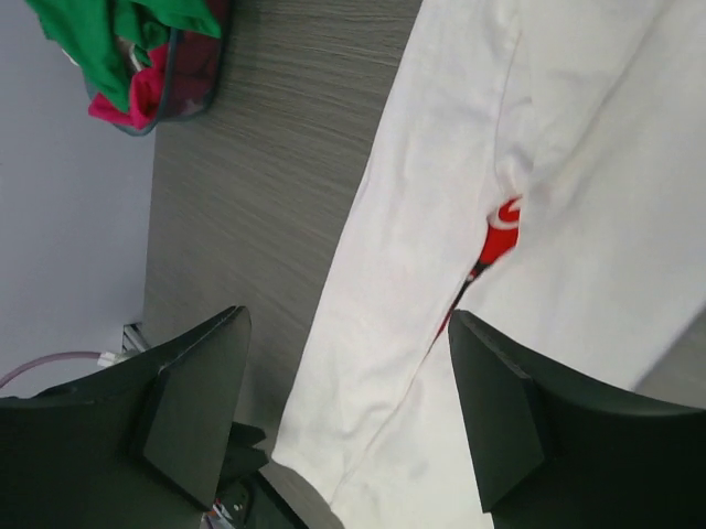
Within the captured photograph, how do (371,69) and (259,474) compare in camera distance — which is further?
(259,474)

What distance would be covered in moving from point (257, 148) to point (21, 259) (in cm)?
42.4

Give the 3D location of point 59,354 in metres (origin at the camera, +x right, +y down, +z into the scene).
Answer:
(-0.495, 0.151, 0.715)

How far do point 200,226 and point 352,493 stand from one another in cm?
36.7

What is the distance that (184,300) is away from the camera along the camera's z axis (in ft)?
2.02

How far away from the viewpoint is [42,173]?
0.59 meters

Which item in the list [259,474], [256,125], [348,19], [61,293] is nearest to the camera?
[348,19]

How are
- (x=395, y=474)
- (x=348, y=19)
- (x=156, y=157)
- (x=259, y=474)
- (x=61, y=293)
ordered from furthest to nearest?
1. (x=61, y=293)
2. (x=156, y=157)
3. (x=259, y=474)
4. (x=395, y=474)
5. (x=348, y=19)

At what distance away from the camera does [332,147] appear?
39.2cm

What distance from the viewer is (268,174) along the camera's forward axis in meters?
0.46

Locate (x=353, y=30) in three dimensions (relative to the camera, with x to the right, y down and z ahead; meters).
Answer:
(-0.001, -0.196, 0.359)

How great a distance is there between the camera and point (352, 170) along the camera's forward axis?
0.38 meters

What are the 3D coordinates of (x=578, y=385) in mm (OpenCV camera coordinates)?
(43, 23, 82)

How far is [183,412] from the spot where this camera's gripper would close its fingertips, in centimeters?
6.7

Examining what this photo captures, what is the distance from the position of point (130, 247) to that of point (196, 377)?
0.71 metres

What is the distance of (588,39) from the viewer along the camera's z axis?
9.75 inches

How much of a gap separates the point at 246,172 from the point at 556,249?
33.7cm

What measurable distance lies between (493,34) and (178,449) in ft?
0.98

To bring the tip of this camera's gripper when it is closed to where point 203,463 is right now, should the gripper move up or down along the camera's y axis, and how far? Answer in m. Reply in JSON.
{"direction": "down", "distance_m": 0.031}

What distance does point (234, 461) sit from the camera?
0.42m

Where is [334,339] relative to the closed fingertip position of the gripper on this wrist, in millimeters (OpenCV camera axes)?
(-17, 56, 271)

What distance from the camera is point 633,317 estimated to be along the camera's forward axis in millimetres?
251

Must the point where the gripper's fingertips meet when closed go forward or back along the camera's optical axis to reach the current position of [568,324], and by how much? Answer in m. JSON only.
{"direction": "forward", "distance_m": 0.127}

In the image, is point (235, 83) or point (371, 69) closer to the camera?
point (371, 69)

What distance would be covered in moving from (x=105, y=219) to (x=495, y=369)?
2.374 ft

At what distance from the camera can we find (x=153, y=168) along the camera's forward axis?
24.74 inches

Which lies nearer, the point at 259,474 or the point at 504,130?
the point at 504,130
